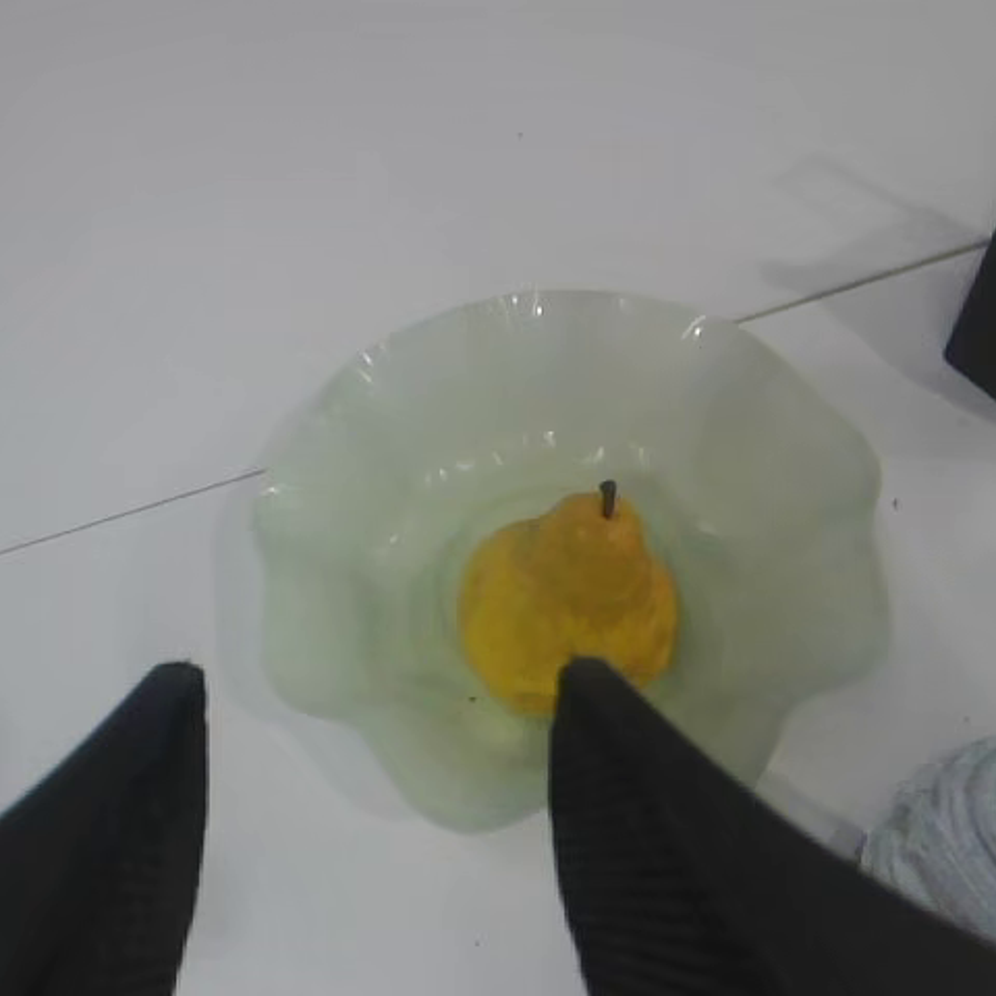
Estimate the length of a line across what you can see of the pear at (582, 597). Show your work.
Physical size ~ 7.4 cm
Opposite edges: (460, 634), (669, 571)
Size in pixels = sqrt((669 - 460)**2 + (634 - 571)**2) = 218 px
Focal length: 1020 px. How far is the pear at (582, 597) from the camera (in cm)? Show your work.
Depth = focal length * physical size / size in pixels = 1020 * 7.4 / 218 = 34.6 cm
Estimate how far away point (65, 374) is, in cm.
52.3
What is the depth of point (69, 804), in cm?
8.6
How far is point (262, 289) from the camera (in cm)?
53.4
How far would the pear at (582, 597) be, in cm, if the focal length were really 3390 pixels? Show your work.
Depth = focal length * physical size / size in pixels = 3390 * 7.4 / 218 = 115.1 cm
